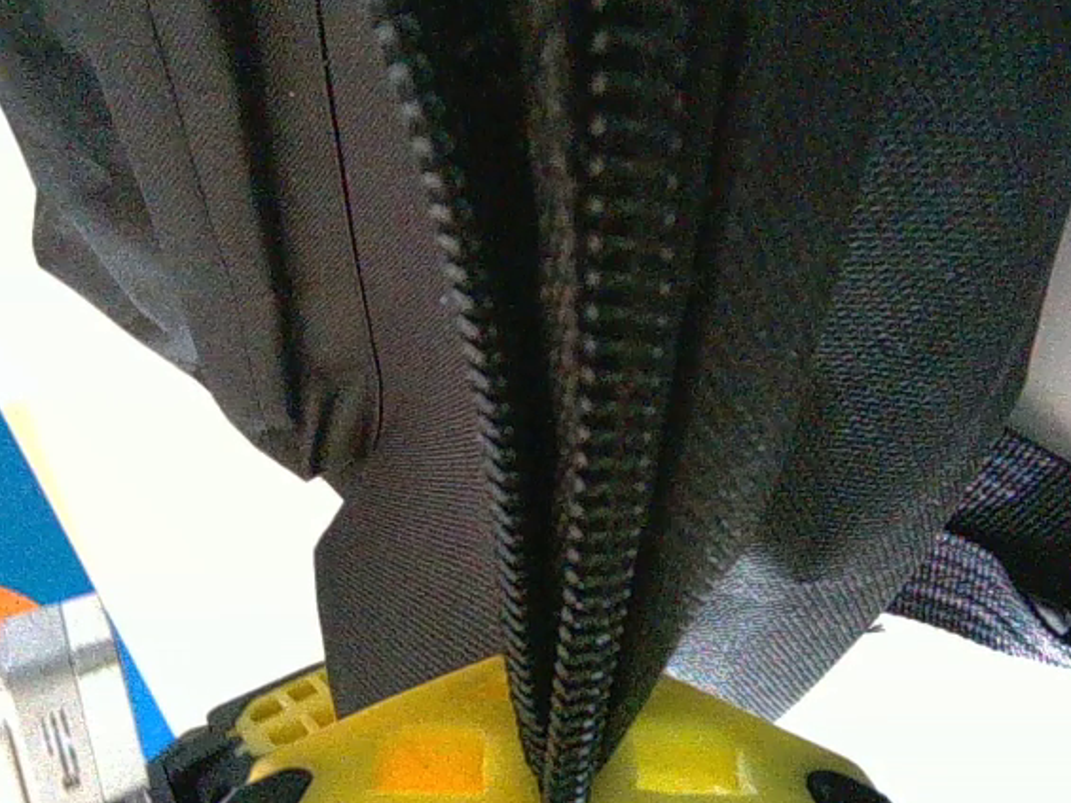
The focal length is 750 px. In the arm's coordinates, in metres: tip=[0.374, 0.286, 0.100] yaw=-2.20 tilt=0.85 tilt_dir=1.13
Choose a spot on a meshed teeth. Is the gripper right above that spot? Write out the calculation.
Meshed teeth: pixel (563, 802)
Where the gripper would land: (769, 528)
Gap right in the image: about 0.016 m (measured in the arm's xy plane; from this camera angle, the point appears left of the landing spot)
Gap up in the image: about 0.014 m (measured in the arm's xy plane; from this camera angle, the point appears below the landing spot)
Image right, in the arm's axes = (cos(yaw), sin(yaw)) = (cos(-2.20), sin(-2.20)) = (-0.589, -0.808)
Image up, in the arm's axes = (-sin(yaw), cos(yaw)) = (0.808, -0.589)
Move = gap right * image right + gap up * image up = 0.016 * (-0.589, -0.808) + 0.014 * (0.808, -0.589) = (0.002, -0.021) m
Goal = tip + move = (0.374, 0.286) + (0.002, -0.021) = (0.376, 0.265) m
Distance to move = sqrt(0.002^2 + (-0.021)^2) = 0.021 m
Lined up (within 0.02 m)? 0.021 >= 0.02, so no
